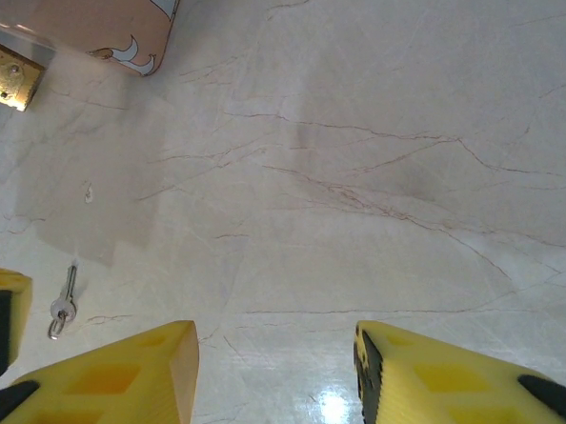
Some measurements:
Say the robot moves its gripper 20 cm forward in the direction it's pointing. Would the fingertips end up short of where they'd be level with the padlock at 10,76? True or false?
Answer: False.
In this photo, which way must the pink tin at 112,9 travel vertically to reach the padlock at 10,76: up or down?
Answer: Down.
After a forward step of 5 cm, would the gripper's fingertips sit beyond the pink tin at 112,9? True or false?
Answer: False.
